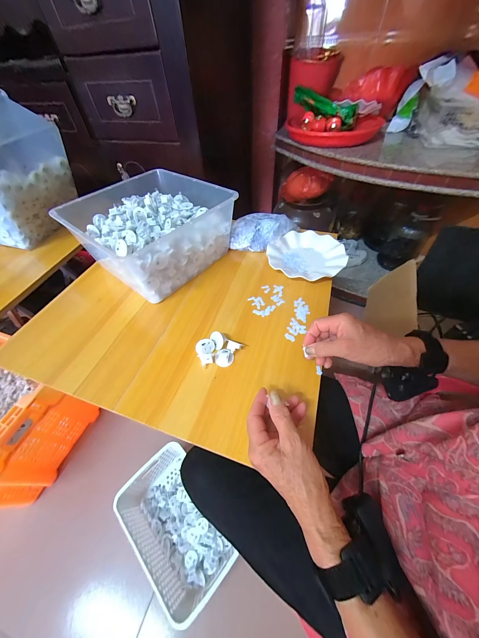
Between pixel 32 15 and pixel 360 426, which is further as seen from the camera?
pixel 32 15

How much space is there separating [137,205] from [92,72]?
43.5 centimetres

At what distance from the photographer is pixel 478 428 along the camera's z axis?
0.778 ft

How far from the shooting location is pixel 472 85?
652 millimetres

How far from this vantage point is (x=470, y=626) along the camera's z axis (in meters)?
0.154

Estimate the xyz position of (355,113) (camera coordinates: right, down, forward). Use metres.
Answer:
(0.413, -0.733, 0.799)

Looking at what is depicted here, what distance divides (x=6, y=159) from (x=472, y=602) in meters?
0.988

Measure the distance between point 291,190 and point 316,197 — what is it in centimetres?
12.0

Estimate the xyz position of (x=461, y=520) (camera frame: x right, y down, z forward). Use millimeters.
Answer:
(206, 187, 210)

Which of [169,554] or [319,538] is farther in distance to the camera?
[169,554]

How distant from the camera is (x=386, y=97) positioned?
87.8 cm

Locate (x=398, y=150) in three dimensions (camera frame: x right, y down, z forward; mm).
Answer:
(553, -588, 784)

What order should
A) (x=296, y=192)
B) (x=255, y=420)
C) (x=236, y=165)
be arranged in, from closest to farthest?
(x=255, y=420) → (x=296, y=192) → (x=236, y=165)

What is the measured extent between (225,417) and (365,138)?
1.016 m

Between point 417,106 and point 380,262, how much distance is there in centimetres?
62.7

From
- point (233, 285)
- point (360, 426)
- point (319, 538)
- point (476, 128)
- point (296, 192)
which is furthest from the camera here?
point (296, 192)

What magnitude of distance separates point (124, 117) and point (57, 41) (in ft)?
0.629

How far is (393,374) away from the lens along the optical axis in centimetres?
33.8

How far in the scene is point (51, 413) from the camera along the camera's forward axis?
2.196 ft

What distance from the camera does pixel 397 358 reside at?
29.8 centimetres

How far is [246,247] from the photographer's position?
1.881ft

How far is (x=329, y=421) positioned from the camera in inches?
16.49

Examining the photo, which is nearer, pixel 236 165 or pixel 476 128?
pixel 476 128
